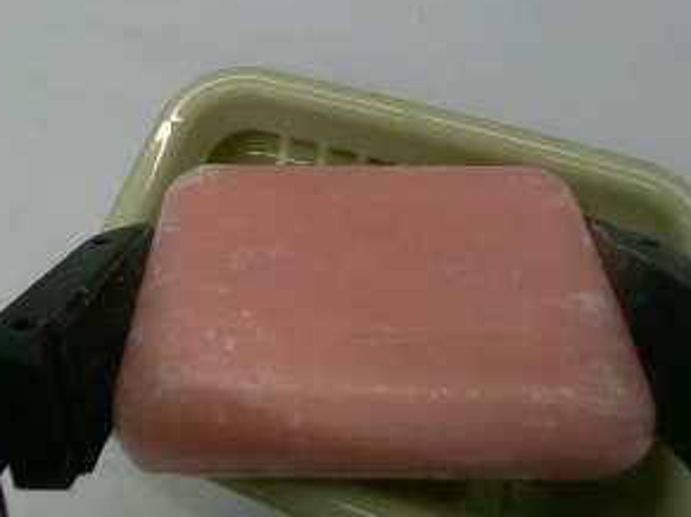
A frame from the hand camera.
1. Give your best guess for how wide the soap bar is. [millimetres] Just the number.
47
2. So how long's the soap bar in millimetres? Just the number.
69
3. I need to know which is nearer the camera, the soap bar or the pale green soap dish.
soap bar
